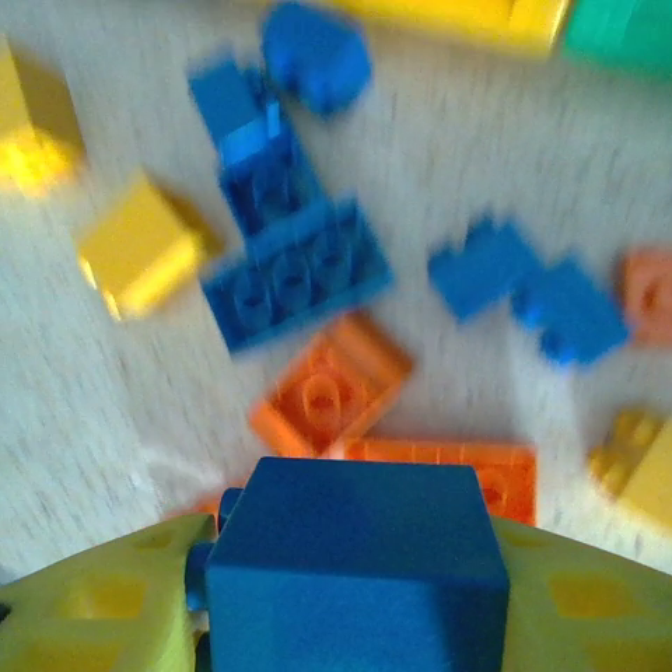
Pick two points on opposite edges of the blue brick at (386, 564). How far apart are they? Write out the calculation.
True size ~ 3.9 cm
Edge pixels: (207, 564), (503, 564)
Size in pixels = 503 - 207 = 296 px
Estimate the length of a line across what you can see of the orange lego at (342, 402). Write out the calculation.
True size ~ 3.4 cm
Edge pixels: (296, 361), (369, 426)
Size in pixels = sqrt((369 - 296)**2 + (426 - 361)**2) = 98 px
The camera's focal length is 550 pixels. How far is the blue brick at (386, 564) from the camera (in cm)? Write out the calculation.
Depth = focal length * true size / size in pixels = 550 * 3.9 / 296 = 7.2 cm
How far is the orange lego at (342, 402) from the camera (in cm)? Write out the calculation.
Depth = focal length * true size / size in pixels = 550 * 3.4 / 98 = 19.1 cm
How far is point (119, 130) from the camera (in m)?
0.227
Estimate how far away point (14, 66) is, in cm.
20.1
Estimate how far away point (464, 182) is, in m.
0.199
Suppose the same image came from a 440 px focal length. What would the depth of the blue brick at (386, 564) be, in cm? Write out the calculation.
Depth = focal length * true size / size in pixels = 440 * 3.9 / 296 = 5.8 cm
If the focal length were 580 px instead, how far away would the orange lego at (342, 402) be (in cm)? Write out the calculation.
Depth = focal length * true size / size in pixels = 580 * 3.4 / 98 = 20.1 cm
